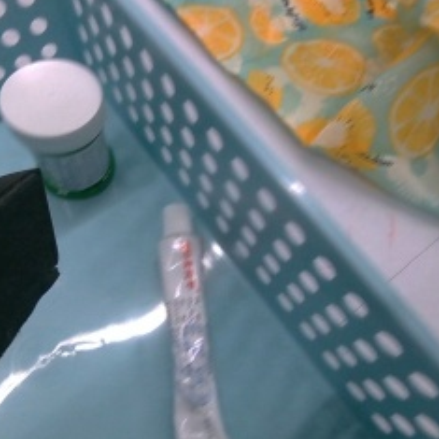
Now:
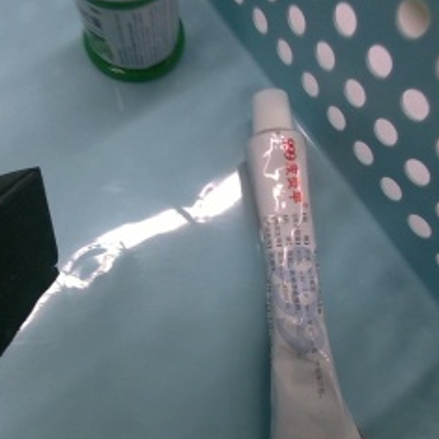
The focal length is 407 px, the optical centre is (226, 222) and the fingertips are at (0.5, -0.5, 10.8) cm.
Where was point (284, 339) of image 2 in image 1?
[181, 396]
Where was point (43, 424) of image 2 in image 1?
out of view
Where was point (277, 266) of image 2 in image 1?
[175, 339]
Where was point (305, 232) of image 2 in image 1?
[197, 311]
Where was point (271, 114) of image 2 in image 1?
[175, 223]
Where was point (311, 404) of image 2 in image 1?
out of view
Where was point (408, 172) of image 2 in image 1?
[276, 250]
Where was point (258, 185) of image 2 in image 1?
[164, 277]
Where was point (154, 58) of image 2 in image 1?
[90, 182]
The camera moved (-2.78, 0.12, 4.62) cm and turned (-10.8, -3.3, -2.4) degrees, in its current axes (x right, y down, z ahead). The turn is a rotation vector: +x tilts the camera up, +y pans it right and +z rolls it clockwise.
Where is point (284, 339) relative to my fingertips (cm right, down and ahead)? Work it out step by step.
Match in image 1: (181, 396)
Lens distortion: small
Corrected for the turn = (181, 396) rotated by (10.8, 3.3, 2.4) degrees = (201, 309)
Parallax in x = 201 − 284 = -83 px
Pixels from centre = 201 − 226 = -25 px
Depth = (focal length × move right − pixels from centre × move ahead) / parallax = (407 × (-2.78) − (-25) × 4.62) / (-83) = (-1131.46 − (-115.5)) / (-83) = -1015.96 / (-83) = 12.2 cm
Right of the camera = (x − centre x) × depth / focal length = (284 − 226) × 12.2 / 407 = 1.7 cm
Down from the camera = (y − centre y) × depth / focal length = (339 − 222) × 12.2 / 407 = 3.5 cm
From the fingertips = (right, down, depth) − fingertips = (1.7, 3.5, 12.2) − (0.5, -0.5, 10.8) = (1.2, 4.0, 1.4) cm
Would the fingertips close on that exact spot? no
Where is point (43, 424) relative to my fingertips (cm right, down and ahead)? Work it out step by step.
Match in image 1: out of view, so can't triangulate
Estimated depth ≈ 13.3 cm
Right of the camera = (x − centre x) × depth / focal length = (43 − 226) × 13.3 / 407 = -6.0 cm
Down from the camera = (y − centre y) × depth / focal length = (424 − 222) × 13.3 / 407 = 6.6 cm
From the fingertips = (right, down, depth) − fingertips = (-6.0, 6.6, 13.3) − (0.5, -0.5, 10.8) = (-6.5, 7.1, 2.5) cm
Would the fingertips close on that exact spot? no
